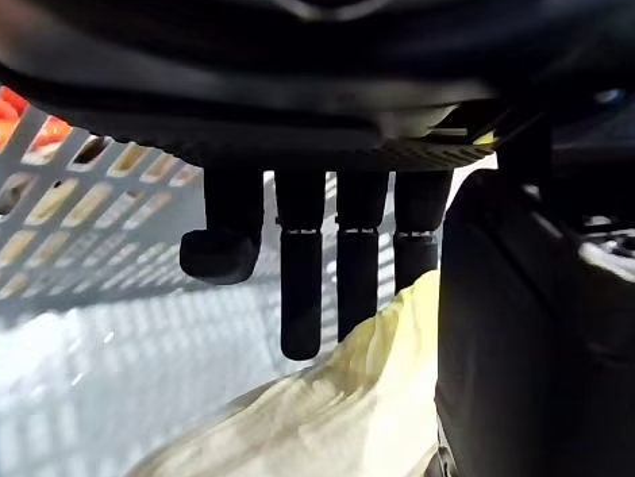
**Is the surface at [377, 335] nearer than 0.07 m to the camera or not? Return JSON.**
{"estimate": false}

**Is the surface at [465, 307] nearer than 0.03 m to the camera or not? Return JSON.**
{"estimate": false}

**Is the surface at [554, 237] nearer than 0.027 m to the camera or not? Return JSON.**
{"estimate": false}

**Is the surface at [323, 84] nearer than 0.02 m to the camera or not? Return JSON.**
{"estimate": false}

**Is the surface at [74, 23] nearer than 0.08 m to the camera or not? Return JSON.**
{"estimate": true}

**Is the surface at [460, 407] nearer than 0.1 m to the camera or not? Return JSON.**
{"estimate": true}

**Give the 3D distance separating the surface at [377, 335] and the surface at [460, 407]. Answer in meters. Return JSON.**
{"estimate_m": 0.047}

